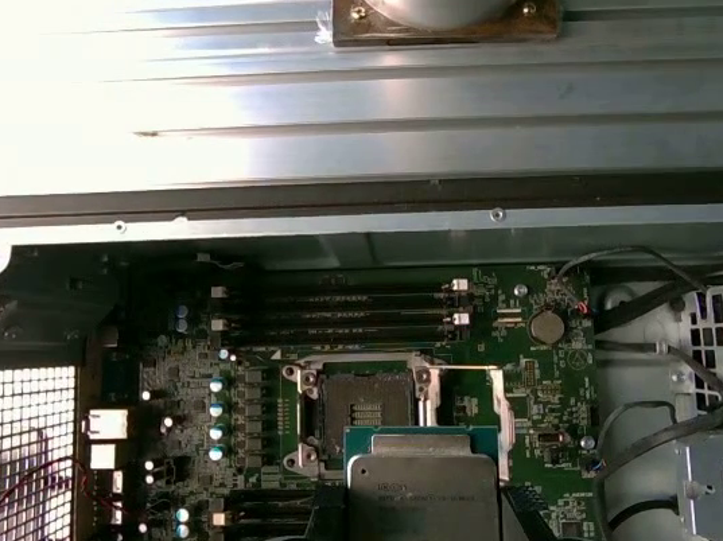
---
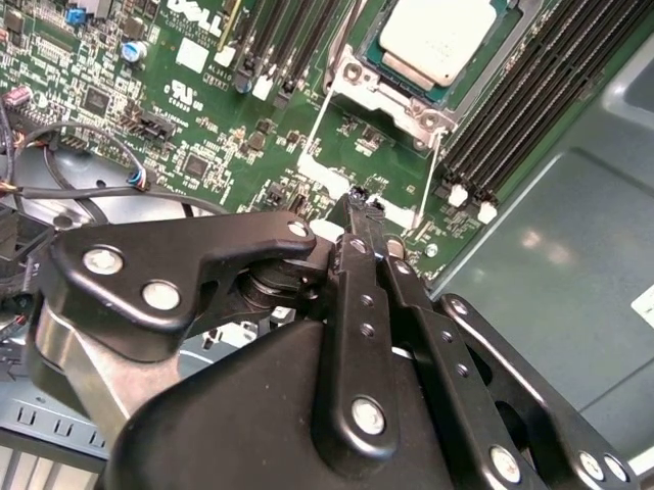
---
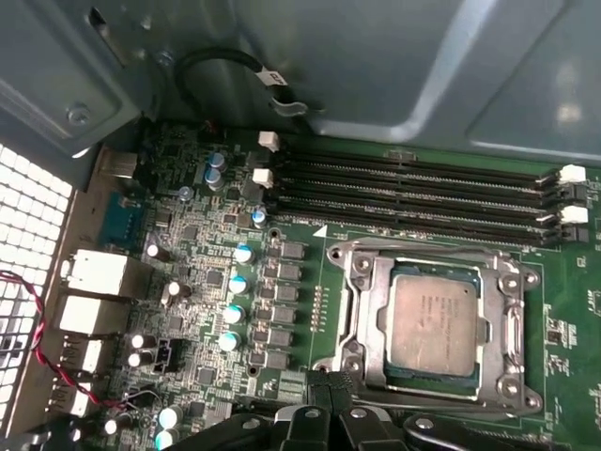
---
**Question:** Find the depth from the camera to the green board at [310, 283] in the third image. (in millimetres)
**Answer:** approx. 182mm

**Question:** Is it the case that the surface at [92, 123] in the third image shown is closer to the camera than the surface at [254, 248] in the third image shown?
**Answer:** yes

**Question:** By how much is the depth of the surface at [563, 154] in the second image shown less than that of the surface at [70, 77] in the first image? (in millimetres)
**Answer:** 181mm

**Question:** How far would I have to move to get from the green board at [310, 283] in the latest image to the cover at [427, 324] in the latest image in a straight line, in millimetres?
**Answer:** approx. 57mm

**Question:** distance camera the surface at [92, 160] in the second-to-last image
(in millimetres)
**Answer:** approx. 238mm

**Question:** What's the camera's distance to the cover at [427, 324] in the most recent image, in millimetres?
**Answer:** approx. 167mm

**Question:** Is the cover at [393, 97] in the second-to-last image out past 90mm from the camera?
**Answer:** yes

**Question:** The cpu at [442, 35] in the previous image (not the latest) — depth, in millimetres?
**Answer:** approx. 183mm

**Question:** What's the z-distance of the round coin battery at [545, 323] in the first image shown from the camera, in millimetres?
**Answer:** approx. 322mm

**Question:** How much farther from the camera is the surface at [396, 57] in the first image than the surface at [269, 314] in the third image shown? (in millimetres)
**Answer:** 196mm

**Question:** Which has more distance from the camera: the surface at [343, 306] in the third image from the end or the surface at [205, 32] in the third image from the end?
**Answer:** the surface at [205, 32] in the third image from the end

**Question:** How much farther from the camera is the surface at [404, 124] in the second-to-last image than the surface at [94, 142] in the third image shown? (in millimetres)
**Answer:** 48mm

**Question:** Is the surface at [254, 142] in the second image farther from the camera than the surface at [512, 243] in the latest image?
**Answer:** yes

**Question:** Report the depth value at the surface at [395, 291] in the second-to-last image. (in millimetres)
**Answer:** approx. 115mm

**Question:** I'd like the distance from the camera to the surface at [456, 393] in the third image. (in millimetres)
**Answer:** approx. 165mm

